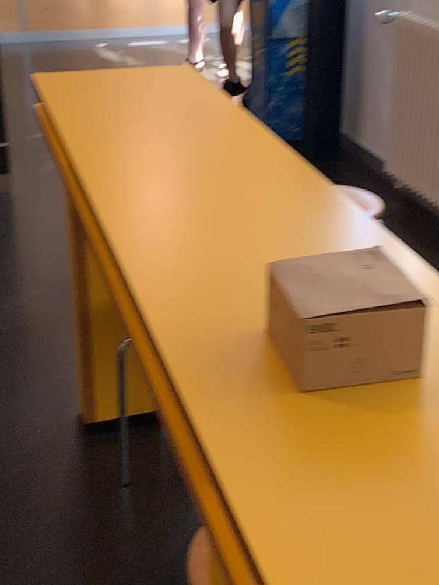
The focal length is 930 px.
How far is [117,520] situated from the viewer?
2.35 metres

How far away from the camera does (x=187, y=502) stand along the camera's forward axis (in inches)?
92.6

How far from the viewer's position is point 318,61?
4.61m

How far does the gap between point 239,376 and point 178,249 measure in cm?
42

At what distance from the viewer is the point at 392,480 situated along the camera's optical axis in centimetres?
106

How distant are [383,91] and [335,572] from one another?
12.2 ft

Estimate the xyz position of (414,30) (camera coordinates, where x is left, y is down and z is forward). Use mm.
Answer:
(-837, -1121, 3892)

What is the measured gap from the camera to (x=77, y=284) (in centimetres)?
260

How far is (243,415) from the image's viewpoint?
1.17 meters

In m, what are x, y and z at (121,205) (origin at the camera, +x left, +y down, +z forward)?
(0.19, -0.17, 1.81)

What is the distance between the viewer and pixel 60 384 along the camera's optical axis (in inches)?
114

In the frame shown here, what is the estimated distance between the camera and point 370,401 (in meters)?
1.20

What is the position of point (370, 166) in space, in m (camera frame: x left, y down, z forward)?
(-0.72, -0.60, 4.41)

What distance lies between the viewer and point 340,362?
1.20 m
